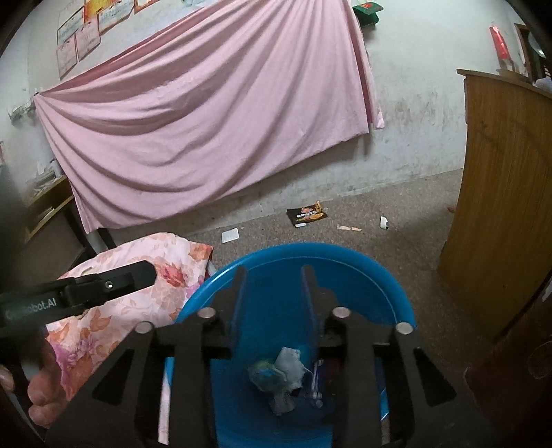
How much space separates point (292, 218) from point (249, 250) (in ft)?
1.01

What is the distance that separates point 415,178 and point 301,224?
2.997ft

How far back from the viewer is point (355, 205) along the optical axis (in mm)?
1130

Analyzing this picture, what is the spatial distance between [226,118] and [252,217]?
0.59 m

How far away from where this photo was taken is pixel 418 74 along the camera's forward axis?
2.713ft

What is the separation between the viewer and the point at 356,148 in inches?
42.33

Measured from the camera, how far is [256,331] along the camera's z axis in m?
0.32

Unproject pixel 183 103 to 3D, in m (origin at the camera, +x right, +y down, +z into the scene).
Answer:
(-0.413, -0.541, 0.816)

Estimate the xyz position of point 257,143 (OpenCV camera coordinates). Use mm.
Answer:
(-65, -350, 932)

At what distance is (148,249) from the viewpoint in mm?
307

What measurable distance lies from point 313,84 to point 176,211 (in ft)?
3.07

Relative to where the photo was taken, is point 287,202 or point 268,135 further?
point 287,202

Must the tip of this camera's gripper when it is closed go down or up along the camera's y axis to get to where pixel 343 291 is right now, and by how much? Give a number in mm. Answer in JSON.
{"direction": "down", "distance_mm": 62}

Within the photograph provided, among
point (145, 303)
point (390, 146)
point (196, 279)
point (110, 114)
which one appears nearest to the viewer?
point (145, 303)

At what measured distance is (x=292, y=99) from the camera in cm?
85.8

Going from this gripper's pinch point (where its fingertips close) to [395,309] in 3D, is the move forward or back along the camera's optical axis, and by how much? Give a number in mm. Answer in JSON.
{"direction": "forward", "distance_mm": 49}

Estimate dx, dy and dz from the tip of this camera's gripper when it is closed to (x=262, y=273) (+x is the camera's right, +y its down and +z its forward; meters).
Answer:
(-0.016, 0.042, 0.171)

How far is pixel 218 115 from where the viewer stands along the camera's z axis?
875mm

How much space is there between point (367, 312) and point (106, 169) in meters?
1.24

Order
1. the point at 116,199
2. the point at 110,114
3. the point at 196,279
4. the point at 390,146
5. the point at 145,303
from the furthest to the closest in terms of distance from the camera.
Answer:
1. the point at 390,146
2. the point at 116,199
3. the point at 110,114
4. the point at 196,279
5. the point at 145,303

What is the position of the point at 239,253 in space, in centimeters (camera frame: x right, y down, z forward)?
(-15.7, 16.7, 101.6)

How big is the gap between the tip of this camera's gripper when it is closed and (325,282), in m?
0.18

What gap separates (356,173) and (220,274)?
1.10 m

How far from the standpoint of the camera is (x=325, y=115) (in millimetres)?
901

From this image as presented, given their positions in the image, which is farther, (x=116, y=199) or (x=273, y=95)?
(x=116, y=199)

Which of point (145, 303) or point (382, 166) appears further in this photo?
point (382, 166)

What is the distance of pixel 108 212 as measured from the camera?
3.186 ft
